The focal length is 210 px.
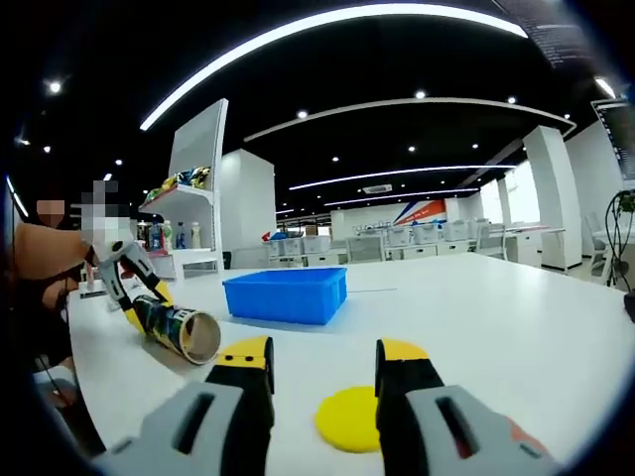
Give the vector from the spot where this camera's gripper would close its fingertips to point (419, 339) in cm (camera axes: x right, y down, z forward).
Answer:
(10.6, 7.5, 10.1)

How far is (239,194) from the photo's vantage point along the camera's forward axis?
2870 mm

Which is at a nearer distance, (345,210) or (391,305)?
(391,305)

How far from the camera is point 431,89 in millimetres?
2118

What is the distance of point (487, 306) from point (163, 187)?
1.662m

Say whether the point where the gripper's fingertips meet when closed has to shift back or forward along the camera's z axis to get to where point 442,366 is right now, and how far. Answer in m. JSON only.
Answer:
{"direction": "forward", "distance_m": 0.031}

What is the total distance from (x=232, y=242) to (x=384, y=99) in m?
3.004

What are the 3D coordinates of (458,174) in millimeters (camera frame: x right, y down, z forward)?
(3657, -1801, 4845)

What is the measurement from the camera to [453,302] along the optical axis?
32.7 centimetres

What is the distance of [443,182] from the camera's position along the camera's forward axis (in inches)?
205.84

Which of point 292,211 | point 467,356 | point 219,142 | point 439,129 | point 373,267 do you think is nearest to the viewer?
point 467,356

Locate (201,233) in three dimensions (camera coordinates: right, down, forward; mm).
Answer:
(-832, -32, 1204)

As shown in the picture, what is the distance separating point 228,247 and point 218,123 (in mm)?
2047

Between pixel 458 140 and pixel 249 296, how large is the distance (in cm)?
471.6

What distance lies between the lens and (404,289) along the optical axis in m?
0.493

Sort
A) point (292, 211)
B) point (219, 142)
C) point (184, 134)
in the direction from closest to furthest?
point (219, 142)
point (184, 134)
point (292, 211)

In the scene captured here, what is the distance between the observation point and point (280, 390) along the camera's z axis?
0.514 ft

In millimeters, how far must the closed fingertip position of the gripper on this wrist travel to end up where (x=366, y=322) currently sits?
212

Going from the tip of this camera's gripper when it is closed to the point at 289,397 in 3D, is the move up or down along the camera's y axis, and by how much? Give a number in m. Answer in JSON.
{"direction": "down", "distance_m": 0.088}

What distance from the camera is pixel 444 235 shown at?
2.261 m

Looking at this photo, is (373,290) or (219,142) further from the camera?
(219,142)

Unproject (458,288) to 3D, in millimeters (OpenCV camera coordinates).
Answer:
(301, 115, 406)

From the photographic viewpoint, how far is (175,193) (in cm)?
97.9

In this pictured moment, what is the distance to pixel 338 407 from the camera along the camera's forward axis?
4.94 inches

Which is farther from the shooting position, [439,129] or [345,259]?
[439,129]

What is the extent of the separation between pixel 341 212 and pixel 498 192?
4.799 meters

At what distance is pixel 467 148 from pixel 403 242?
3.370 metres
